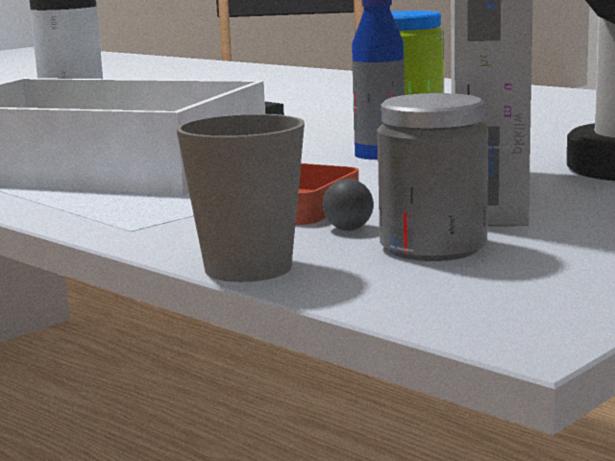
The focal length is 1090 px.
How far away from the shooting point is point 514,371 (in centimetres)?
56.9

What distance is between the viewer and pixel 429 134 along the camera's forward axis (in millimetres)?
732

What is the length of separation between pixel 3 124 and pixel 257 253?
40.9 cm

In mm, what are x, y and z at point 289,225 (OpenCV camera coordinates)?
(-12, -4, 733)

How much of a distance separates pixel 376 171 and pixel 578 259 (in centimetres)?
32.6

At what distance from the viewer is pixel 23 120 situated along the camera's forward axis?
1.013 metres

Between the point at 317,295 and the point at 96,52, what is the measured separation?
665 millimetres

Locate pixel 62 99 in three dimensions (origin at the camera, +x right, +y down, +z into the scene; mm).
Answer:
(-275, -148, 1219)

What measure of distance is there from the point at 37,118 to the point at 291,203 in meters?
0.377

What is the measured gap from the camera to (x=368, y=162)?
108.3 centimetres

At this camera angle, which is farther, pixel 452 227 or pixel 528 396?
pixel 452 227

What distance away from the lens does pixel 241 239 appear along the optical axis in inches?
28.26

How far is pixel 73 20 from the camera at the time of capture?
4.034 feet

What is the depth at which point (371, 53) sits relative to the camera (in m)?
1.066

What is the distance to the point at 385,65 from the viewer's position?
3.507ft

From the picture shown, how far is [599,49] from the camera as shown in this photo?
98.2cm

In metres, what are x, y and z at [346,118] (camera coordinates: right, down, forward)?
(0.048, -0.138, 1.337)

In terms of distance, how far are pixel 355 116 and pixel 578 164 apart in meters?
0.233

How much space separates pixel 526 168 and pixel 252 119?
0.703ft
